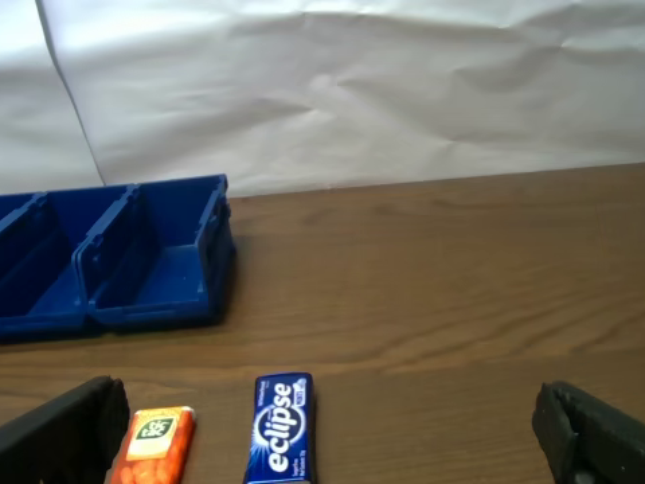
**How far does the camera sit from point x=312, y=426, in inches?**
10.5 inches

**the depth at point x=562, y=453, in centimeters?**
8.6 centimeters

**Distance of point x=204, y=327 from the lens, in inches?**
15.1 inches

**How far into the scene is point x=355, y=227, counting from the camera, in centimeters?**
51.3 centimeters

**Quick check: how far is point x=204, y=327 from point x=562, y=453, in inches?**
13.1 inches

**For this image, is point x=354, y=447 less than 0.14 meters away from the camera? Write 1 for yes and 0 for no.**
0

